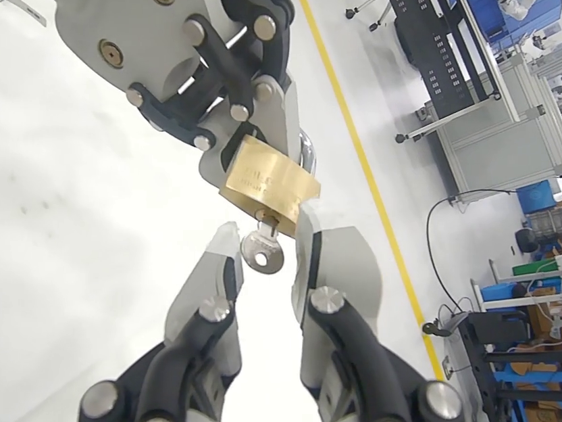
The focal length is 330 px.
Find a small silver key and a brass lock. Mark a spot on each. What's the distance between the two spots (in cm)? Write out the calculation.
Small silver key: at (260, 247), depth ≈ 12.6 cm
Brass lock: at (266, 184), depth ≈ 14.2 cm
Difference in the image plane ≈ 2.6 cm
Depth difference = 14.2 − 12.6 = 1.6 cm
Straight-line distance = √(difference in the image plane² + depth difference²) = √(2.6² + 1.6²) = 3.1 cm
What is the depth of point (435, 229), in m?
2.526
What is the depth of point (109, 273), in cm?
30.2
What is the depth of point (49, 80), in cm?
30.8
